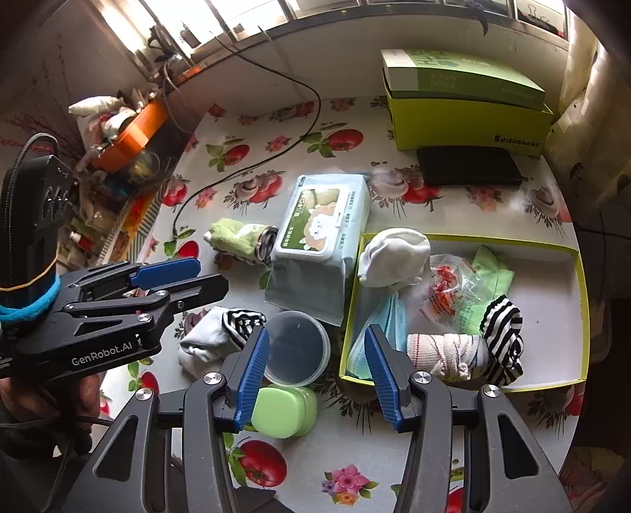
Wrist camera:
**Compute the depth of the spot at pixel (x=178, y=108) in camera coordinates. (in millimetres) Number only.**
487

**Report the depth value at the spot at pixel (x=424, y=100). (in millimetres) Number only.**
246

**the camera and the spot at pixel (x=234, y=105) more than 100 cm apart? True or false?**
false

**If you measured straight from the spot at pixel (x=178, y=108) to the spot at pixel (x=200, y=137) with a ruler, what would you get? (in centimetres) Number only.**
16.5

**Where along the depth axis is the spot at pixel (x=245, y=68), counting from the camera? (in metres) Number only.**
0.390

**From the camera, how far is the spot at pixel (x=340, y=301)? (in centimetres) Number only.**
23.5

